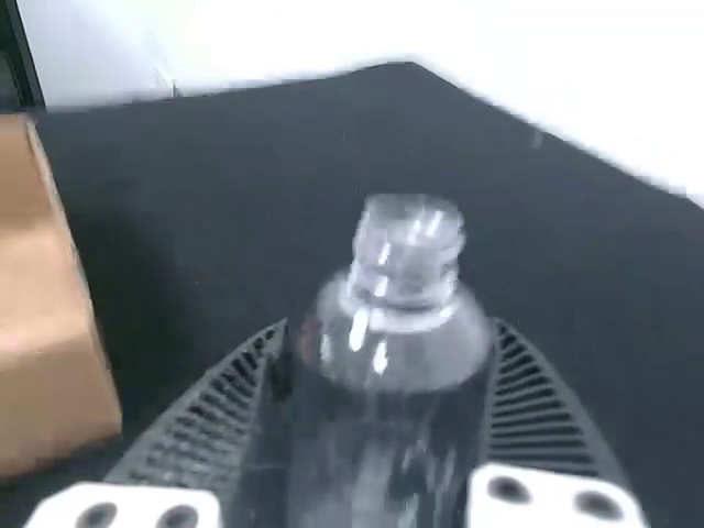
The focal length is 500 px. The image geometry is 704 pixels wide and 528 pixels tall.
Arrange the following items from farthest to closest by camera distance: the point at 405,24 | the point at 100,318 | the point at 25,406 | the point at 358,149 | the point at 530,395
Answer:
1. the point at 405,24
2. the point at 358,149
3. the point at 100,318
4. the point at 25,406
5. the point at 530,395

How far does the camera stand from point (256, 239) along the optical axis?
234mm

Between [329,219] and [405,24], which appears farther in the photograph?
[405,24]

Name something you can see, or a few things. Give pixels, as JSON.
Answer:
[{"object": "open-necked bottle", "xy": [406, 276]}]

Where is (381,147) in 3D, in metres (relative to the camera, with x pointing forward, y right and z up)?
(0.310, 0.022, 0.068)

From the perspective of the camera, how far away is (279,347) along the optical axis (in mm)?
116

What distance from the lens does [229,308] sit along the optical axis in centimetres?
20.2

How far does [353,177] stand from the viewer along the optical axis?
0.924ft

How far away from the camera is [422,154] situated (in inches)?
12.23

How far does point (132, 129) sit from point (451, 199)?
18.7 cm

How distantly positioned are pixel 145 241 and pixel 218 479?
162mm

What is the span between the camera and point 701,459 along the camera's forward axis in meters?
0.18

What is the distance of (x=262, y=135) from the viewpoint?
30.4cm

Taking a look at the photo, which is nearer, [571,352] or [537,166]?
[571,352]

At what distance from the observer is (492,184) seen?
11.58 inches

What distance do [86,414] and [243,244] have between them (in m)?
0.10

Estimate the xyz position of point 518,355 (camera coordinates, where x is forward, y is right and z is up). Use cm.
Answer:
(10.7, 3.7, -2.1)

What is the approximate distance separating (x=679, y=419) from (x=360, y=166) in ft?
0.63
